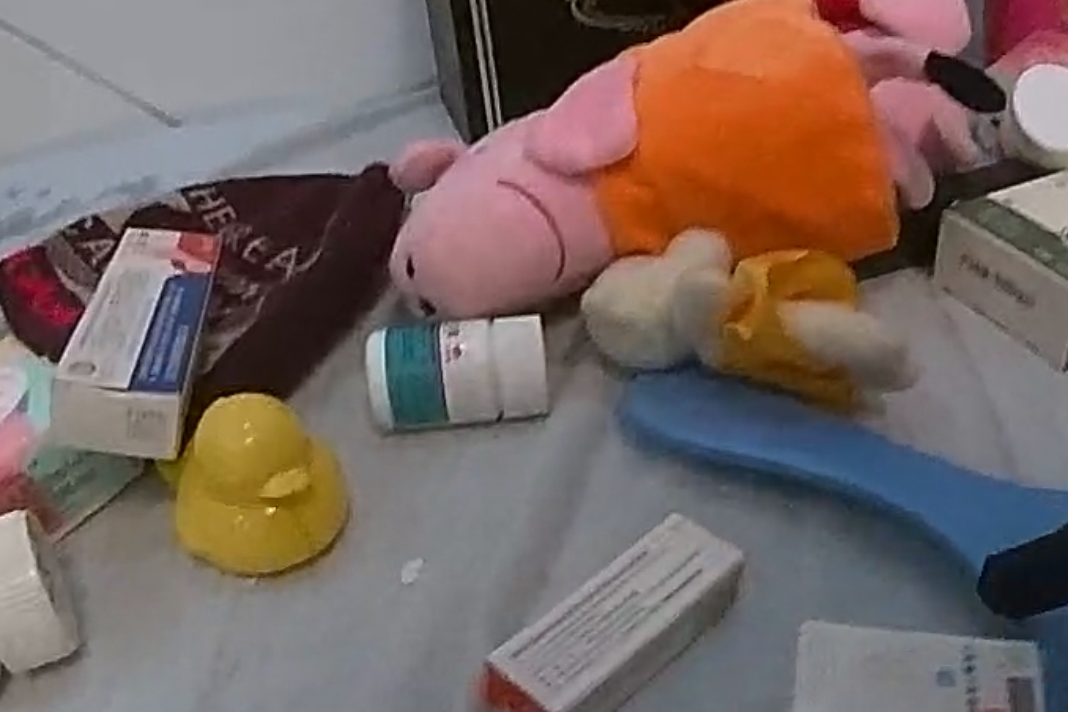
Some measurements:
**Question:** To centre the pink pig plush in the photo, should the pink pig plush be slid left or right, as seen from the camera?
**Answer:** left

**Question:** Say the green-white carton seen at <1064, 251> is blown rightward. Does it drift toward the edge or the middle of the image?
**Answer:** the edge

**Question:** Which of the two gets the smaller horizontal pixel coordinate, the yellow duck or the small teal-capped bottle seen at <457, 372>?
**Answer:** the yellow duck

**Question:** If you were aiming the camera, would you swing it left or right to put the yellow duck dead centre?
**Answer:** left

**Question:** Starting above the pink pig plush, does the gripper need to move right in the image to reach the small teal-capped bottle seen at <457, 372>?
**Answer:** no

